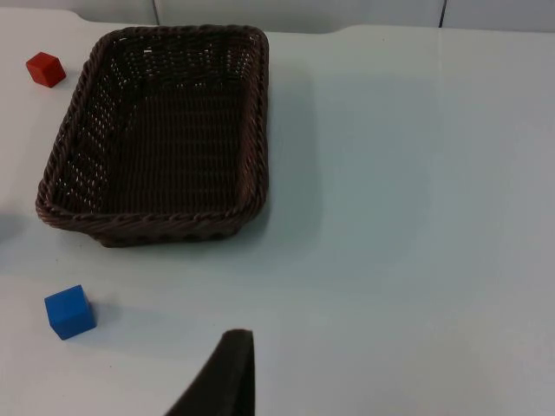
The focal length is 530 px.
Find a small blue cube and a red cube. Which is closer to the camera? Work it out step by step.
Small blue cube: at (70, 313), depth: about 41.7 cm
Red cube: at (46, 68), depth: about 63.8 cm
Depths: 41.7 < 63.8
Closer: small blue cube
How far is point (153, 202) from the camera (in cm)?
51.5
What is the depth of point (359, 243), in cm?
48.3
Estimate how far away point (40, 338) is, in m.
0.433
